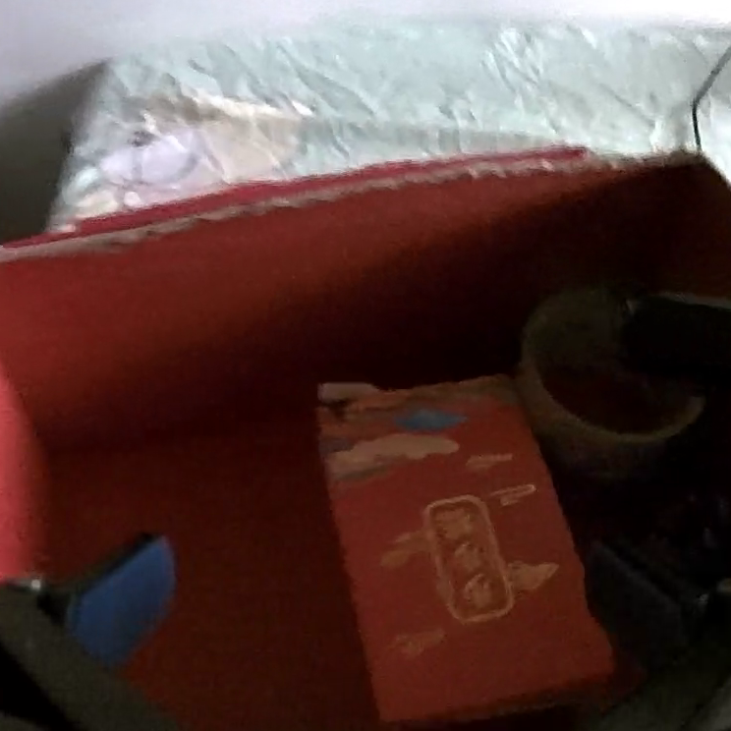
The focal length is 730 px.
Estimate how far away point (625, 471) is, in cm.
27.9
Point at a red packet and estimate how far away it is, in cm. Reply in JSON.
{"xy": [465, 571], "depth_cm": 24.3}
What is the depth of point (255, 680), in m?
0.257
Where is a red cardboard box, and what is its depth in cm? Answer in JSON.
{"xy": [121, 375], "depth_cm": 28.0}
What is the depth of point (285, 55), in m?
0.558
